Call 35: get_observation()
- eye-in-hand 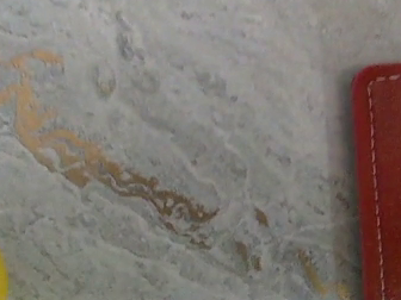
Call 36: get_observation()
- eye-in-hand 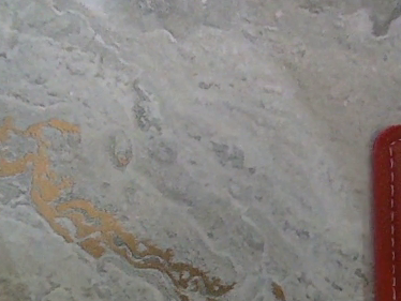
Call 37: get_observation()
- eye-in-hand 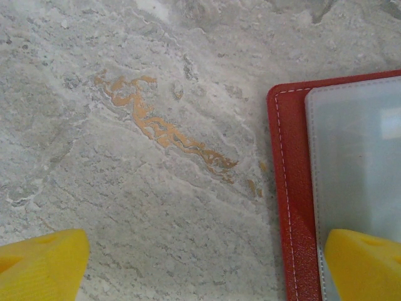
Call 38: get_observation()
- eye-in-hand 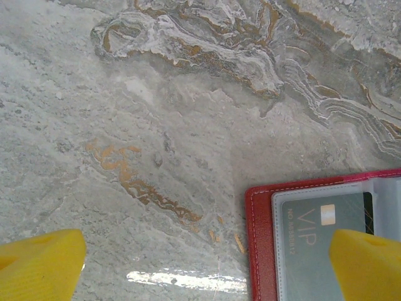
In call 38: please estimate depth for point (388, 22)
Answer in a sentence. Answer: Point (388, 22) sits 14.8 centimetres from the camera.
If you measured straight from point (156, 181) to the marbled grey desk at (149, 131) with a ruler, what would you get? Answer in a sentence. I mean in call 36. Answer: distance from point (156, 181) to the marbled grey desk at (149, 131) is roughly 1.1 centimetres
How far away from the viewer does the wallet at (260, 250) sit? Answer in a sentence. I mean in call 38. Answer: Seen from the camera, the wallet at (260, 250) lies at a depth of 13.5 centimetres.
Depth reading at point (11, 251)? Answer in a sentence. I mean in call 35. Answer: Point (11, 251) appears at a camera distance of 11.0 centimetres.
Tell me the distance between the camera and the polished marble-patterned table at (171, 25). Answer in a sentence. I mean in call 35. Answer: The polished marble-patterned table at (171, 25) has a depth from the camera of 10.3 centimetres.
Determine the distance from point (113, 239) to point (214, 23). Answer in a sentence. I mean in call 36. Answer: distance from point (113, 239) to point (214, 23) is roughly 5.3 centimetres
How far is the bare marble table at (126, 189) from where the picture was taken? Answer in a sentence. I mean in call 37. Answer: Along the camera's viewing axis, the bare marble table at (126, 189) is 10.7 centimetres out.
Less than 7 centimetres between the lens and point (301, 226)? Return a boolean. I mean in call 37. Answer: False
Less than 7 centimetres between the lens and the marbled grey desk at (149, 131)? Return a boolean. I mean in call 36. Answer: False
